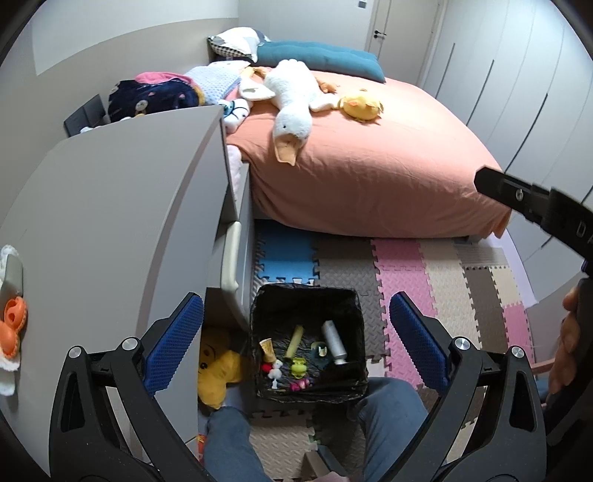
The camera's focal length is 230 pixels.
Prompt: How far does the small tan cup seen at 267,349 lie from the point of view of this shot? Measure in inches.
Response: 28.3 inches

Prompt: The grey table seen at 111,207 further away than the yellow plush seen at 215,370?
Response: no

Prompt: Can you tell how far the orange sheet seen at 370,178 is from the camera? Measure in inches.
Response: 32.1 inches

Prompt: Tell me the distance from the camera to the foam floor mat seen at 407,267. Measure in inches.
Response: 41.1 inches

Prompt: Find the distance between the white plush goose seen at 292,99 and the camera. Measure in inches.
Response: 31.8 inches

